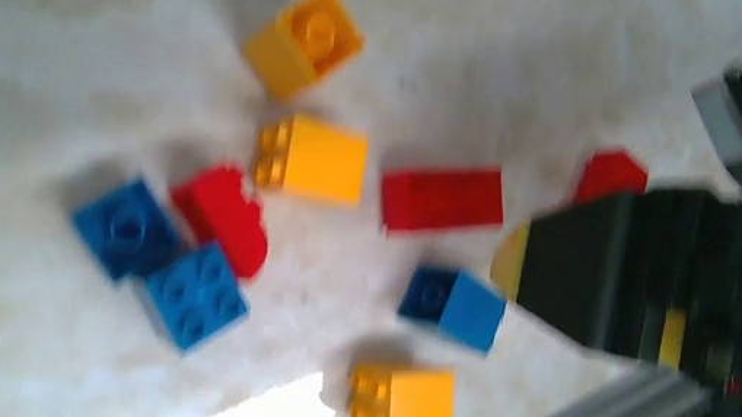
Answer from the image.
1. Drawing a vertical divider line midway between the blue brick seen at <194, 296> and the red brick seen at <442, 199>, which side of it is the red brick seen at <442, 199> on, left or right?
right
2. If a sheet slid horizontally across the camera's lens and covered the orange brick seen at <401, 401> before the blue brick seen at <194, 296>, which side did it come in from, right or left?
right
